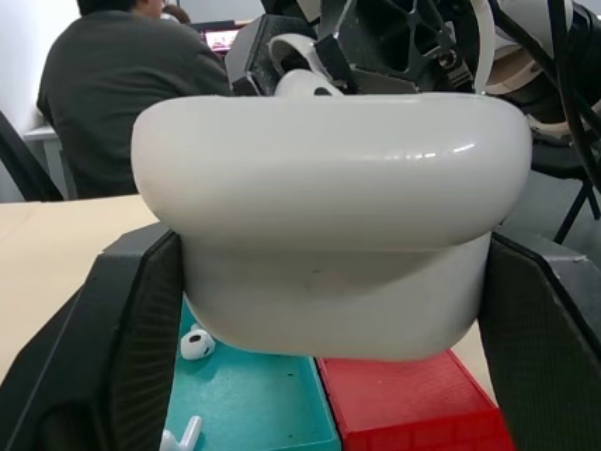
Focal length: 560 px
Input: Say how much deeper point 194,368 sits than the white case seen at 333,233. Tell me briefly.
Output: Around 24.2 cm deeper.
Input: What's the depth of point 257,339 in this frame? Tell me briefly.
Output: 9.7 cm.
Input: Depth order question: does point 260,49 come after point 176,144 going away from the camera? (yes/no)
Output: yes
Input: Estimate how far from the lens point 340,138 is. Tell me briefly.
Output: 7.5 cm, roughly.
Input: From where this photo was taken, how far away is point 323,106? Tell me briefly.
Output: 8.0 cm, roughly.
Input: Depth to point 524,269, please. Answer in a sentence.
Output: That's 8.1 cm.
